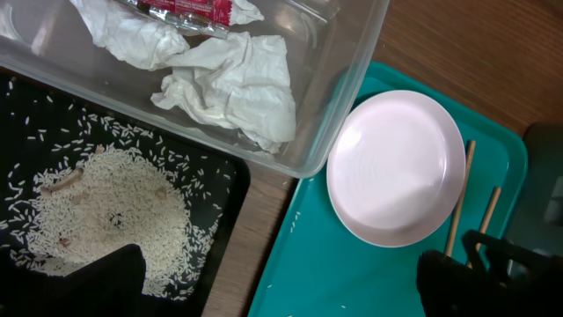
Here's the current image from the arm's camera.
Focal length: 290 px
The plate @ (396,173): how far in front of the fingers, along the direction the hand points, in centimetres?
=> 24.3
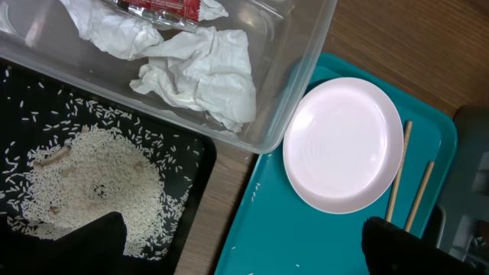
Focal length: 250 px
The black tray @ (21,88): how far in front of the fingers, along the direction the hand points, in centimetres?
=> 18.6
